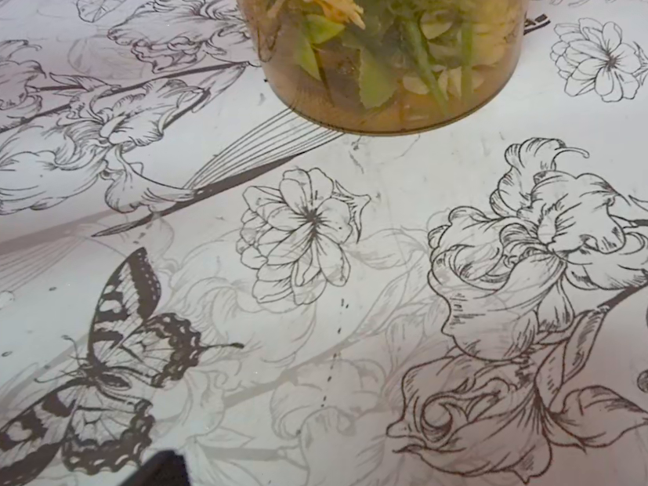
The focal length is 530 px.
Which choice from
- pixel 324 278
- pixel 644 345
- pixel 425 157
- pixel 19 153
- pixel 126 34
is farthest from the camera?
pixel 126 34

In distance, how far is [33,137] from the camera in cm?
29.2

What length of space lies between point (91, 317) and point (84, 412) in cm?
3.5

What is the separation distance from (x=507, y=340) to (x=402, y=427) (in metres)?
0.047

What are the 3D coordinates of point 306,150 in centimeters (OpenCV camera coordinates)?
(-0.7, -4.2, 25.5)

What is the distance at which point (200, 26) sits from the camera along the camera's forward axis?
12.76 inches

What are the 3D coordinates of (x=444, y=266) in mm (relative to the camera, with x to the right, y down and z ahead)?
(49, 9, 208)

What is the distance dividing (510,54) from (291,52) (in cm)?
10.5

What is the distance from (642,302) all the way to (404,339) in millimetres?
91

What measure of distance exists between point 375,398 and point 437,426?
0.075ft

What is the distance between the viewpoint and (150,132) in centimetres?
28.0

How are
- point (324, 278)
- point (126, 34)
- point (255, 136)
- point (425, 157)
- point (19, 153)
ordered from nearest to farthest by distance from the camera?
point (324, 278), point (425, 157), point (255, 136), point (19, 153), point (126, 34)

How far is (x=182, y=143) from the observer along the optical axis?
27.2 cm

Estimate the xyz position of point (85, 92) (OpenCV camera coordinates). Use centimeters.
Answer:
(-12.0, -7.5, 30.4)

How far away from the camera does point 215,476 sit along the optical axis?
18.7 cm

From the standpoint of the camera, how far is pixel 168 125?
0.281 meters

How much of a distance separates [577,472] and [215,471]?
0.114m

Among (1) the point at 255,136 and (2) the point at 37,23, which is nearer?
(1) the point at 255,136

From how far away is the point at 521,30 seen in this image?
24.0 centimetres

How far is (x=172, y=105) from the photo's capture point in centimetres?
28.8

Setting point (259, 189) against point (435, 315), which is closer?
point (435, 315)

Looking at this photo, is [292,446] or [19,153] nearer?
[292,446]

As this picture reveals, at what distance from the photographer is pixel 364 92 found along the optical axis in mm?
234
